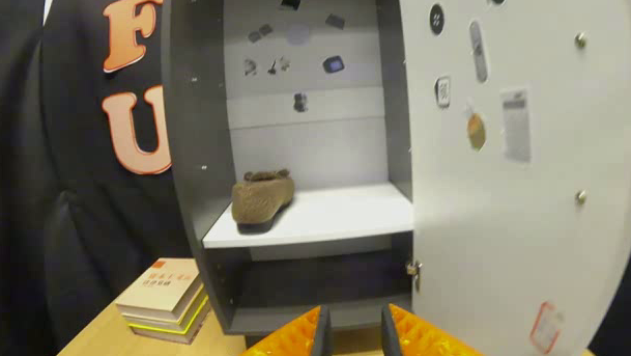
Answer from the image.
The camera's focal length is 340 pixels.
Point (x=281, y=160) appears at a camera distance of 75.2 centimetres.
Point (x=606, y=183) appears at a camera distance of 12.8 centimetres.
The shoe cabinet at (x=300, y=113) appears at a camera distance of 73.0 centimetres.
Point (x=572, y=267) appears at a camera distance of 15.9 centimetres.
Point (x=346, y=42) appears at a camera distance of 70.2 centimetres.
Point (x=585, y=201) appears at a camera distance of 14.7 centimetres.
